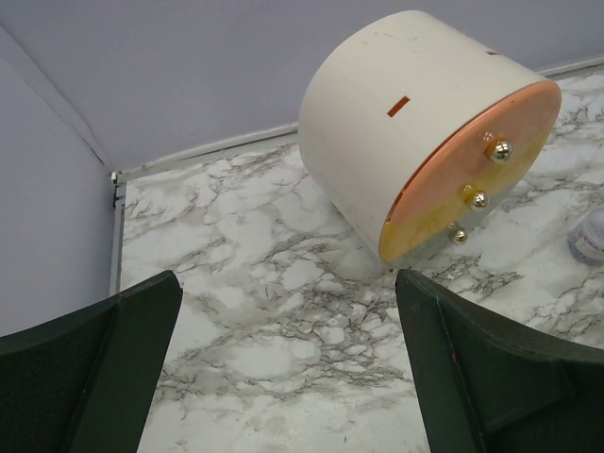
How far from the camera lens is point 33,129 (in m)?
0.49

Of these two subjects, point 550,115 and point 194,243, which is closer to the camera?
point 550,115

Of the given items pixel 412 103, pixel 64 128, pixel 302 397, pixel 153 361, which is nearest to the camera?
pixel 153 361

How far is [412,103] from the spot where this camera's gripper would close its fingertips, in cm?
23.7

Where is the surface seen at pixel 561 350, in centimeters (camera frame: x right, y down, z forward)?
(4.6, 2.2, 6.6)

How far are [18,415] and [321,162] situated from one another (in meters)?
0.38

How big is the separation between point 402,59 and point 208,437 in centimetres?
45.8

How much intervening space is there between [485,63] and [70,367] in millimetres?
371

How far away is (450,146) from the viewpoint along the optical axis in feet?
0.97

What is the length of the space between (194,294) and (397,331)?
11.06 inches

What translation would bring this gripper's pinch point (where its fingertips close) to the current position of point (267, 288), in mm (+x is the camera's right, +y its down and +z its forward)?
(-46, 60, 365)

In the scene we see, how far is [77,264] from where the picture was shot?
516 mm

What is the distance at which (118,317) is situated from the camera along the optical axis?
10.0 centimetres

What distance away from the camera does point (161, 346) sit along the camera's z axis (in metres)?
0.13

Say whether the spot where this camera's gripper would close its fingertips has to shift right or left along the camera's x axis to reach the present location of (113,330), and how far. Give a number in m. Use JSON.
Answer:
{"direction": "left", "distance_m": 0.043}

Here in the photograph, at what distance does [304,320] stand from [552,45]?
0.63 meters

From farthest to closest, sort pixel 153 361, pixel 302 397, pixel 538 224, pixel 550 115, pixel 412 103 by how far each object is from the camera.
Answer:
1. pixel 538 224
2. pixel 302 397
3. pixel 550 115
4. pixel 412 103
5. pixel 153 361

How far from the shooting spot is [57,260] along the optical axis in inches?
18.73

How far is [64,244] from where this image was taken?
19.61 inches

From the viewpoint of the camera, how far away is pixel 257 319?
494mm

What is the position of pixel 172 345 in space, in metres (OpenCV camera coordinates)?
(-0.177, 0.152, 0.489)

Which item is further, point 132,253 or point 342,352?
point 132,253

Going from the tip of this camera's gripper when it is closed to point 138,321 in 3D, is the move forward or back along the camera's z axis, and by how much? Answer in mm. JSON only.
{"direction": "back", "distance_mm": 38}

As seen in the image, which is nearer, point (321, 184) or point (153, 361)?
point (153, 361)

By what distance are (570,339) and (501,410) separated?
1.534ft

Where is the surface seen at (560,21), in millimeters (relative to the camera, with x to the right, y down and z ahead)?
(417, -344, 600)

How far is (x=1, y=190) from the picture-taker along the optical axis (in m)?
0.41
